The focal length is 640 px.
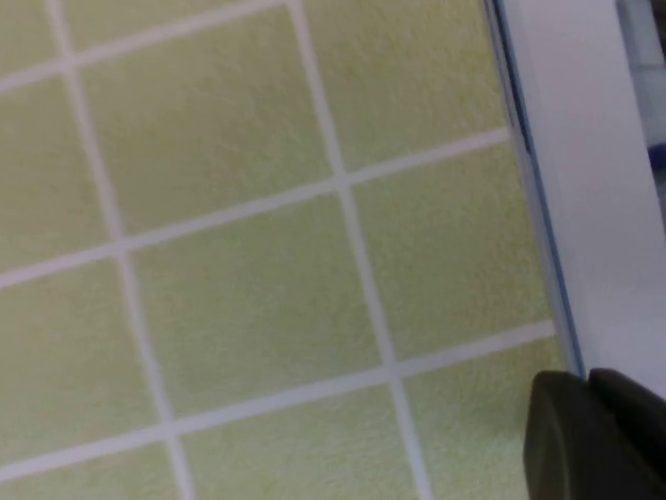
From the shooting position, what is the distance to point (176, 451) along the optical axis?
152 millimetres

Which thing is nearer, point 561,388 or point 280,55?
point 561,388

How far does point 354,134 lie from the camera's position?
14.7 centimetres

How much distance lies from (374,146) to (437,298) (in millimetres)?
37

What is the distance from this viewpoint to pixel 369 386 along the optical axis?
0.147 m

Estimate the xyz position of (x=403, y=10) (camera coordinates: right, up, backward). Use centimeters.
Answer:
(1.6, 5.4, -14.5)

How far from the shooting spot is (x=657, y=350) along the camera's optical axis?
0.462ft

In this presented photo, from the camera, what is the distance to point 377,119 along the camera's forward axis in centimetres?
14.6

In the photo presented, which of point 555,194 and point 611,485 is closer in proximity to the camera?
point 611,485

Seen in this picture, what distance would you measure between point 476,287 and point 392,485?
4.9 centimetres

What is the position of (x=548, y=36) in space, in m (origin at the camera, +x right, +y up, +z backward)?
(0.047, 0.046, -0.142)

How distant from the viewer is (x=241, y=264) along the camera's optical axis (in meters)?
0.149

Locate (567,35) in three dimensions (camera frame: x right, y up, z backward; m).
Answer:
(0.051, 0.046, -0.142)

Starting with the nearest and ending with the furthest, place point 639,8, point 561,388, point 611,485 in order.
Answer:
point 611,485 < point 561,388 < point 639,8

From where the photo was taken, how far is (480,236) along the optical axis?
14.4 cm

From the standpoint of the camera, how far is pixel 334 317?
14.8 cm

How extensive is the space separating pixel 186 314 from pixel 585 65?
10.5 centimetres

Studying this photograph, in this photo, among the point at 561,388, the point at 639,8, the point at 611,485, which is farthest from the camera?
the point at 639,8

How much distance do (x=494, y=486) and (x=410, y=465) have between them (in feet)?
0.062

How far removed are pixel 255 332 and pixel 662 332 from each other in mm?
89

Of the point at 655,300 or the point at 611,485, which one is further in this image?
the point at 655,300

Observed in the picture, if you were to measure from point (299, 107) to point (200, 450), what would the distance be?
0.273 ft

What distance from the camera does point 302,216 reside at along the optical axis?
0.486 feet
